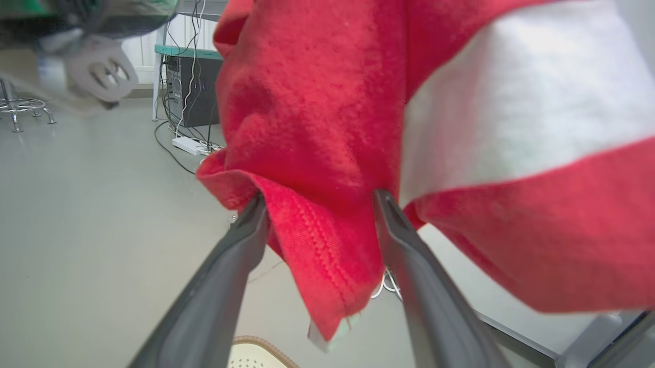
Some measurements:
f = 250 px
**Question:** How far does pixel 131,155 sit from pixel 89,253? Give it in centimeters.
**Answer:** Best guess: 72.7 centimeters.

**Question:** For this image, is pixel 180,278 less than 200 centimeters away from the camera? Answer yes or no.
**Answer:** Yes.

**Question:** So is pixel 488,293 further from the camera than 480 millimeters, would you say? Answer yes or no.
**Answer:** Yes.

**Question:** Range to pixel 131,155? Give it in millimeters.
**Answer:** 1258 millimeters from the camera.

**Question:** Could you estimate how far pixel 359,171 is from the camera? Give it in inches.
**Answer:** Close to 4.0 inches.

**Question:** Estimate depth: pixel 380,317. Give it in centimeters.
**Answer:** 68.9 centimeters or so.

